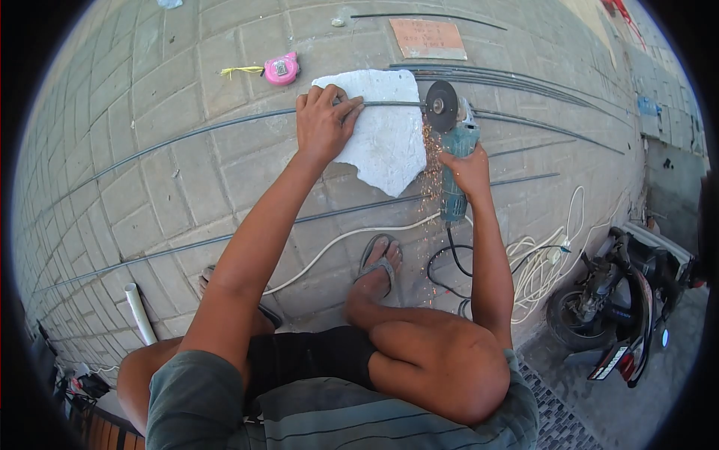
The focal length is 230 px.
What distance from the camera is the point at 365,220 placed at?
536 mm

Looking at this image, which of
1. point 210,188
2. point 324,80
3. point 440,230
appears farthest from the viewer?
point 440,230

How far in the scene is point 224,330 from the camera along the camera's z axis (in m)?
0.194

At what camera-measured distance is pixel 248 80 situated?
364 millimetres

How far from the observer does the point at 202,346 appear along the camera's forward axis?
0.174m

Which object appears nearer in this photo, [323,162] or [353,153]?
[323,162]

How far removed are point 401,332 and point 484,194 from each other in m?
0.262

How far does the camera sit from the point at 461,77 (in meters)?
0.468

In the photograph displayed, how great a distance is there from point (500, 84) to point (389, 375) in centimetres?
77.0

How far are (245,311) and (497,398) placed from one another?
292mm

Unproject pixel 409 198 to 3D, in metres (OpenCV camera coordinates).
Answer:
(0.104, -0.071, 0.534)

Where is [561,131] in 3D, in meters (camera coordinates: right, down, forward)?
(0.826, -0.409, 0.637)

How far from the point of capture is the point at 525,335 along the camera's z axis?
1119 mm

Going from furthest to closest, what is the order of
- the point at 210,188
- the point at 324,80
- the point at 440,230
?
the point at 440,230
the point at 210,188
the point at 324,80

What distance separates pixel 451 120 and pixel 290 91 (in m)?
0.325

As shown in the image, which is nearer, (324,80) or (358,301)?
(324,80)

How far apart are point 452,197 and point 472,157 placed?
9.1cm

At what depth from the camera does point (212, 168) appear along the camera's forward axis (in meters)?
0.406

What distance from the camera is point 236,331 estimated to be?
8.07 inches

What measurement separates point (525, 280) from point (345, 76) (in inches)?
40.13

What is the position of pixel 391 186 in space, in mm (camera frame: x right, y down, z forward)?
(51, -83, 445)

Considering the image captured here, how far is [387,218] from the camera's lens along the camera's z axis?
0.548 metres
